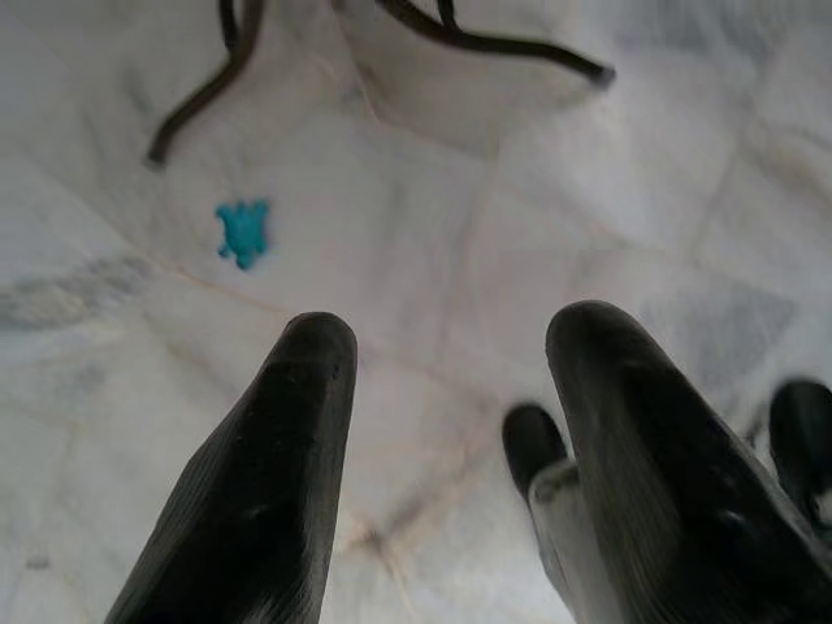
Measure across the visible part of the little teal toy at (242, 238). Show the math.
Real span ≈ 9.4 cm
Edge pixels: (242, 202), (242, 269)
Span in pixels = 269 − 202 = 67 px
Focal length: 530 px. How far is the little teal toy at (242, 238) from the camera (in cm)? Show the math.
Depth = focal length × real span / span in pixels = 530 × 9.4 / 67 = 74.4 cm
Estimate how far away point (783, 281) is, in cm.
63.5
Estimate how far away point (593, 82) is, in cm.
69.0
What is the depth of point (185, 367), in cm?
70.2
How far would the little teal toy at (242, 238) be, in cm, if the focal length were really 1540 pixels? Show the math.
Depth = focal length × real span / span in pixels = 1540 × 9.4 / 67 = 216.1 cm
